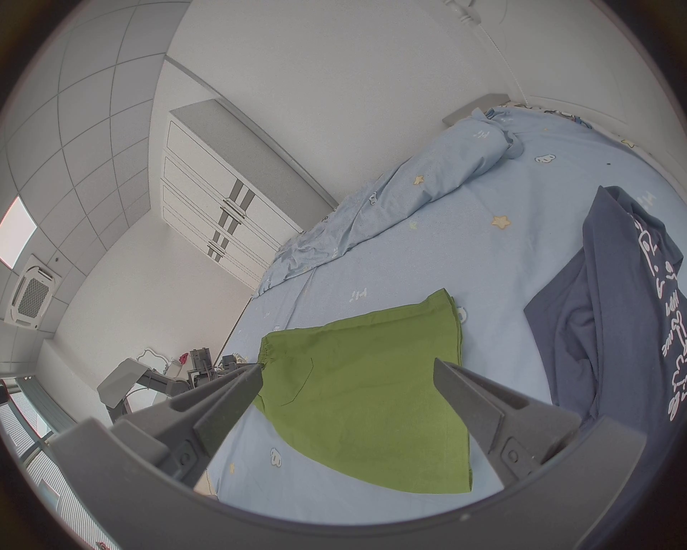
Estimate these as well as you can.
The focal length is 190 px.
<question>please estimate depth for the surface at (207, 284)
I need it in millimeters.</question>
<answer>about 2556 mm</answer>
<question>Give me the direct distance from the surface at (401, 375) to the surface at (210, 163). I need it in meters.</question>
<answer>about 1.709 m</answer>
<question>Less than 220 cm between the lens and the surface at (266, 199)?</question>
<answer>yep</answer>
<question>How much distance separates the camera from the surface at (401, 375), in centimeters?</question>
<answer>about 21.5 cm</answer>
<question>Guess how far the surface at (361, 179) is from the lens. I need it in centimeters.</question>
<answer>about 147.7 cm</answer>
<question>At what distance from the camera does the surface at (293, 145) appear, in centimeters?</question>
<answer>about 137.1 cm</answer>
